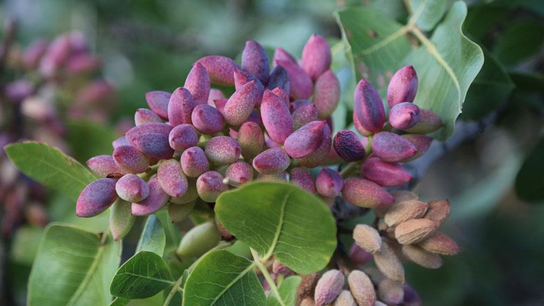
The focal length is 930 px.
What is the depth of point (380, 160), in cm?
40.2
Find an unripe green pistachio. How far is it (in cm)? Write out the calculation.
Location: (198, 240)
Edges: (177, 254), (216, 229)
Size in pixels = √((216 − 177)² + (254 − 229)²) = 46 px
Real size ≈ 2.1 cm
Distance from the camera = focal length × real size ÷ size in pixels = 930 × 2.1 ÷ 46 = 42.5 cm
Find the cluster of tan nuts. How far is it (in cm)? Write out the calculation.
Location: (386, 254)
Edges: (302, 305), (449, 208)
Size in pixels = √((449 − 302)² + (305 − 208)²) = 176 px
Real size ≈ 7.4 cm
Distance from the camera = focal length × real size ÷ size in pixels = 930 × 7.4 ÷ 176 = 39.1 cm
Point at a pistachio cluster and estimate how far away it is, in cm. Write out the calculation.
Location: (280, 149)
Edges: (114, 141), (446, 203)
Size in pixels = √((446 − 114)² + (203 − 141)²) = 338 px
Real size ≈ 14.3 cm
Distance from the camera = focal length × real size ÷ size in pixels = 930 × 14.3 ÷ 338 = 39.3 cm
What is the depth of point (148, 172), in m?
0.40
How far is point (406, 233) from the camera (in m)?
0.39
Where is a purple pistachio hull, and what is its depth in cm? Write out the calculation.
Location: (96, 197)
Edges: (76, 214), (116, 181)
Size in pixels = √((116 − 76)² + (214 − 181)²) = 52 px
Real size ≈ 2.1 cm
Distance from the camera = focal length × real size ÷ size in pixels = 930 × 2.1 ÷ 52 = 37.6 cm
